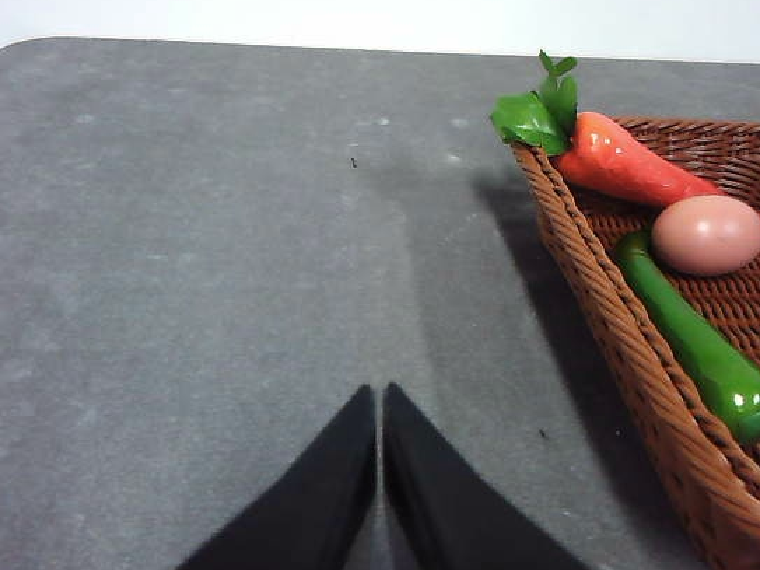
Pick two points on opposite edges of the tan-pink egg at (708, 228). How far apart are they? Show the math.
Physical size ~ 4.4 cm
Edges: (708, 195), (708, 275)
Size in pixels = 275 - 195 = 80 px
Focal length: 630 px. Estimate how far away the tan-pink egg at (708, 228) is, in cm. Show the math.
Depth = focal length * physical size / size in pixels = 630 * 4.4 / 80 = 34.6 cm
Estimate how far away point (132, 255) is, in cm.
36.1
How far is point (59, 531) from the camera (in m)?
0.223
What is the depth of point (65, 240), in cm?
37.0
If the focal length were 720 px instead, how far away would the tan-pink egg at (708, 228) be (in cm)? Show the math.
Depth = focal length * physical size / size in pixels = 720 * 4.4 / 80 = 39.6 cm
